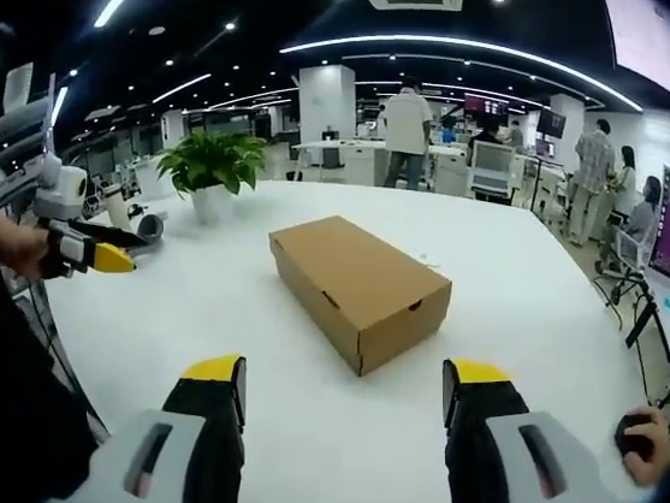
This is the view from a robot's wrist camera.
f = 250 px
What's the depth of the potted green plant at (212, 164) in this frame?

Approx. 26.3 inches

Taking 7 inches as the threshold, is the point at (470, 379) beyond it from the camera?

Nope

Figure out the depth difference between the point at (485, 155) and the closer point at (523, 283)

Approx. 66.1 inches

What distance separates the box at (360, 284) from the camera?

Approx. 12.4 inches

Tell me: the point at (353, 301) or the point at (164, 240), which is nearer the camera?

The point at (353, 301)

